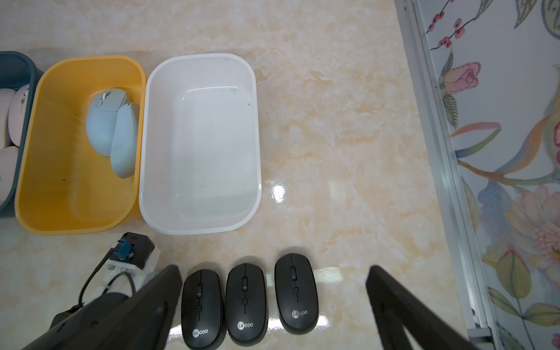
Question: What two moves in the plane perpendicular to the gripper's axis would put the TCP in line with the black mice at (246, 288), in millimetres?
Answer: To center the black mice at (246, 288) on the tool axis, the gripper moves 40 millimetres left and 174 millimetres down.

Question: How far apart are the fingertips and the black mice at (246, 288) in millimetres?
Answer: The gap is 211 millimetres.

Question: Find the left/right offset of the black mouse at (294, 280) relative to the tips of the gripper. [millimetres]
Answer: It's 28 millimetres right.

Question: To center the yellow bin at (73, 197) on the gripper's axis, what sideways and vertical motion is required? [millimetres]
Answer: The gripper should go 329 millimetres left and 95 millimetres down.

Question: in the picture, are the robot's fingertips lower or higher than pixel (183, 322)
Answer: The robot's fingertips are higher in the picture.

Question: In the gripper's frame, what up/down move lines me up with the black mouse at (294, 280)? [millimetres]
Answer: The gripper should go 166 millimetres down.

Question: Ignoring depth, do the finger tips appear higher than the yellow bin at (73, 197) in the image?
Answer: No.

